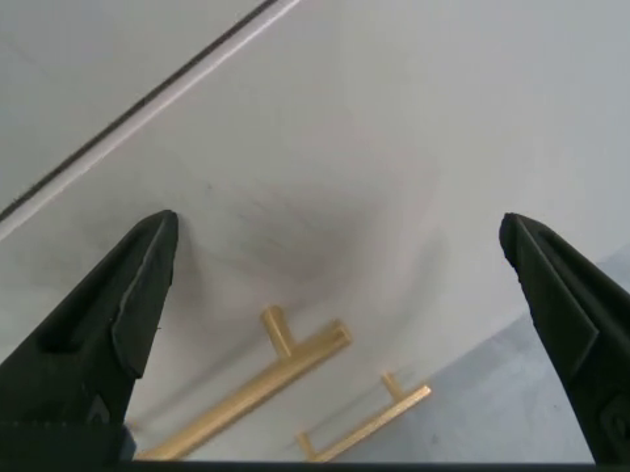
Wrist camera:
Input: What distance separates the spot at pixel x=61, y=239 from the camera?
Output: Approximately 13.1 centimeters.
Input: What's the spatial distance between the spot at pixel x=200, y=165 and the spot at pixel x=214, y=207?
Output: Roughly 1.8 centimeters.
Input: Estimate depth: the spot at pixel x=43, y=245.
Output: Close to 13.0 centimeters.
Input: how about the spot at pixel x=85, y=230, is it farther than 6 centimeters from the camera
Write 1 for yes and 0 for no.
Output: 1
